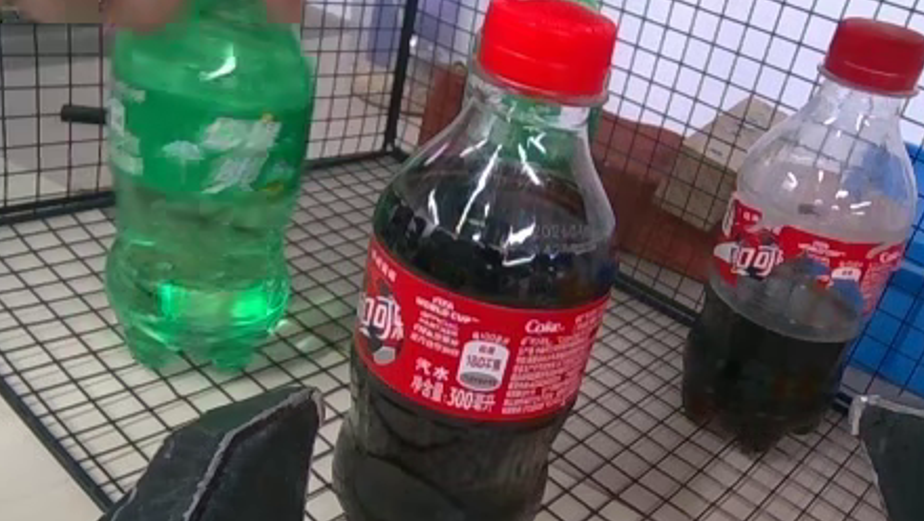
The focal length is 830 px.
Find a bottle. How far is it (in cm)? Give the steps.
Location: (490, 253)
Opposite edges: (367, 269), (603, 309)
Span in the image = √((603 − 367)² + (309 − 269)²) = 239 px
True span ≈ 6.0 cm
Depth = focal length × true span ÷ span in the image = 830 × 6.0 ÷ 239 = 20.8 cm
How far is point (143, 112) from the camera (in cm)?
24.4
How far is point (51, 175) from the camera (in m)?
0.391
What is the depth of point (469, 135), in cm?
19.8
